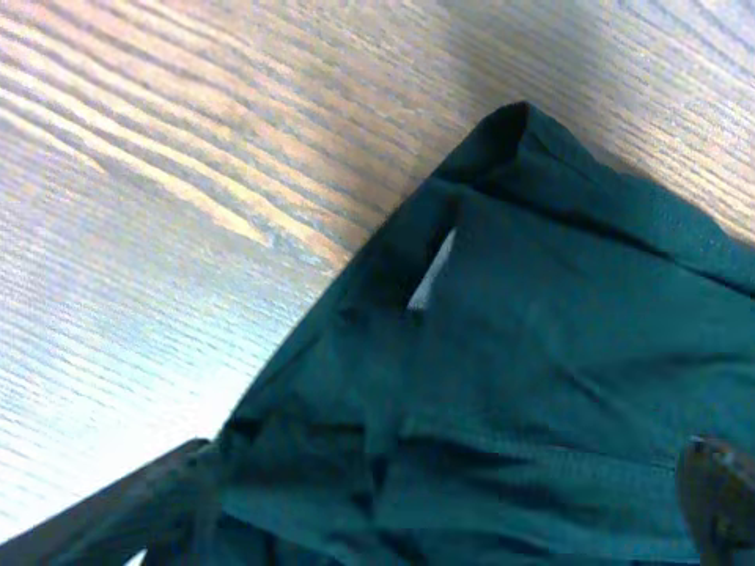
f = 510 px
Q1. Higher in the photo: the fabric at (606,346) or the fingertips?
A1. The fabric at (606,346).

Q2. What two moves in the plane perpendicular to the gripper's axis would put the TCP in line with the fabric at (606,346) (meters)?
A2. 0.077 meters to the right, then 0.067 meters down.

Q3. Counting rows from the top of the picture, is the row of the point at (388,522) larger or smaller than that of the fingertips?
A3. Larger.

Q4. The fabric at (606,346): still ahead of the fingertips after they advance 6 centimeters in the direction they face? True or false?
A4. True.

